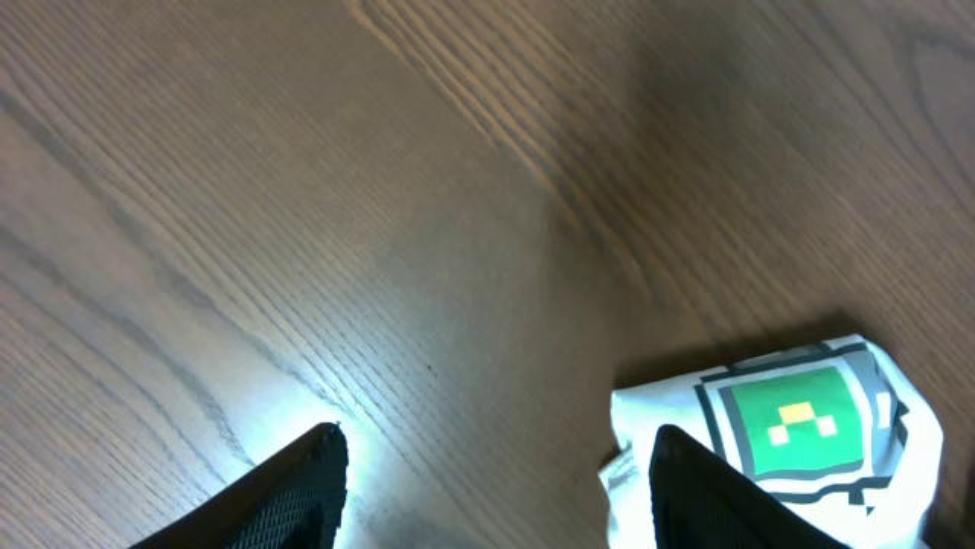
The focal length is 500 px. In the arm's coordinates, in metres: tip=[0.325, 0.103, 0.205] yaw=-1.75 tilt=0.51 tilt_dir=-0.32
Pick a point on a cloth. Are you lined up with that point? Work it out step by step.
Cloth: pixel (814, 417)
Spot straight below the gripper: (462, 344)
Gap right in the picture ≈ 0.193 m
Gap up in the picture ≈ -0.035 m
Picture right, in the arm's axes = (cos(yaw), sin(yaw)) = (cos(-1.75), sin(-1.75)) = (-0.178, -0.984)
Picture up, in the arm's axes = (-sin(yaw), cos(yaw)) = (0.984, -0.178)
Move = gap right × picture right + gap up × picture up = 0.193 × (-0.178, -0.984) + (-0.035) × (0.984, -0.178) = (-0.069, -0.184) m
New position = tip + move = (0.325, 0.103) + (-0.069, -0.184) = (0.256, -0.081) m
Distance to move = √((-0.069)² + (-0.184)²) = 0.197 m
Lined up (within 0.02 m)? 0.197 ≥ 0.02, so no
